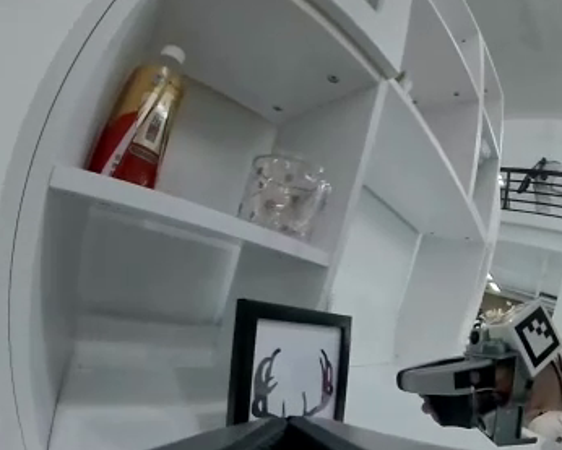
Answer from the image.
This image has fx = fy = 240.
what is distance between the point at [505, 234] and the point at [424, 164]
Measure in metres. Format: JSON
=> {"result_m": 4.144}
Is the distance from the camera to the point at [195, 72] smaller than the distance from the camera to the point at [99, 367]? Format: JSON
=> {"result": false}
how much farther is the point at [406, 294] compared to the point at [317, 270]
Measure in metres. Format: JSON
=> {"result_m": 0.555}
